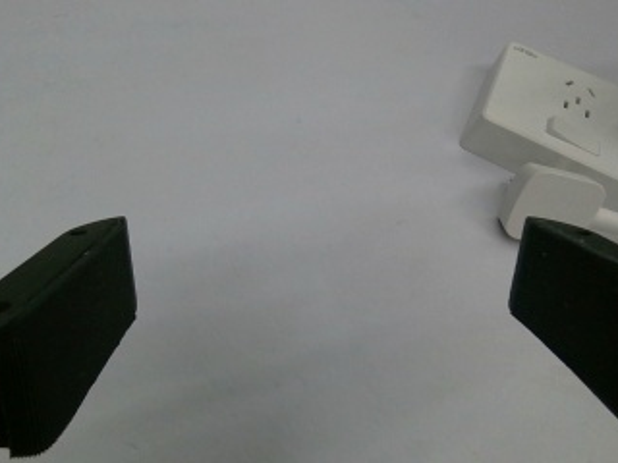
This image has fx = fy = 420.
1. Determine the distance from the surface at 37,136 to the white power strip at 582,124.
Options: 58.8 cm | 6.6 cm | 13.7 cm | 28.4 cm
28.4 cm
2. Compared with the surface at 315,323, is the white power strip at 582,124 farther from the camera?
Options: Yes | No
Yes
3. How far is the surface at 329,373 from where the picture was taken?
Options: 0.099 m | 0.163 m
0.163 m
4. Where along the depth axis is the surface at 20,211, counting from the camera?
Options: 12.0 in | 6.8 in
6.8 in
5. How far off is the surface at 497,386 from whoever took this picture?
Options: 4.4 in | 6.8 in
6.8 in
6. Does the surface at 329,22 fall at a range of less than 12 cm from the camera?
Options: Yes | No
No
